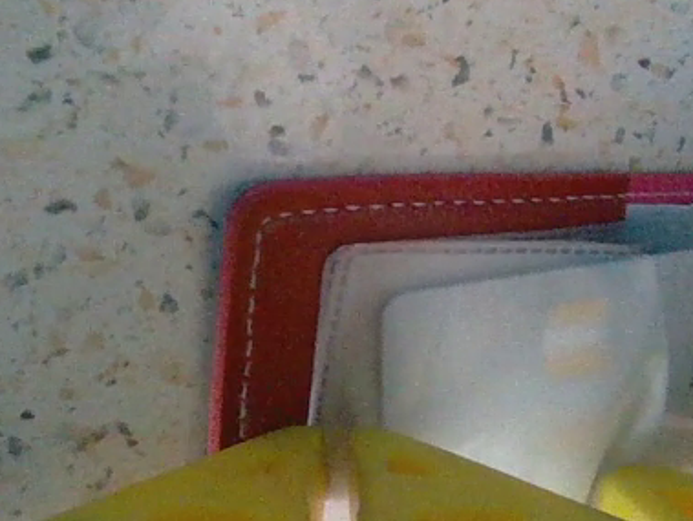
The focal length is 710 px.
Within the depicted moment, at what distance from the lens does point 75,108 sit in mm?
69

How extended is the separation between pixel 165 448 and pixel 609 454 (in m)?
0.065

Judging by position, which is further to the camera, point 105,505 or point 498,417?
point 498,417

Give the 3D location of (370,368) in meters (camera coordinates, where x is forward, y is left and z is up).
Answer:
(0.093, -0.003, -0.014)

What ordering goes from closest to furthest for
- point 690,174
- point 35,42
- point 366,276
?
point 35,42 < point 366,276 < point 690,174

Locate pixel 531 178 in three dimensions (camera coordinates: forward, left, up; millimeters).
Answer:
(94, -24, 11)

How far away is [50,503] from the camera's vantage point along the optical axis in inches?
3.47

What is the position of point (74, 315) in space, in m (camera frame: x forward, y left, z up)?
(0.079, 0.030, -0.006)

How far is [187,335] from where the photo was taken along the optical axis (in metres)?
0.086

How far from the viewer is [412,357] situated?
0.092m

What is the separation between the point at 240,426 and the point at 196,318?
0.61 inches

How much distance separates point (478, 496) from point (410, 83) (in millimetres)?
46

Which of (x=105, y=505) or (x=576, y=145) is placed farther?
(x=576, y=145)

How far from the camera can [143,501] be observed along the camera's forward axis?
71 mm

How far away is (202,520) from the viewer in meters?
0.070

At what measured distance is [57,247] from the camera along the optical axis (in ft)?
0.245

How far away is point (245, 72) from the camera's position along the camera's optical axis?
7.5 centimetres

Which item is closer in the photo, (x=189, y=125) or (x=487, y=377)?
(x=189, y=125)

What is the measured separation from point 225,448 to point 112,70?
0.044 m

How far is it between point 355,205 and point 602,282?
3.6 cm

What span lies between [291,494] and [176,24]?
0.158 ft

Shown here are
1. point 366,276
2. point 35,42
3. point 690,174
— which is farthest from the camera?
point 690,174

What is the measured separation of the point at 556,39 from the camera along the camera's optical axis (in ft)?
0.292
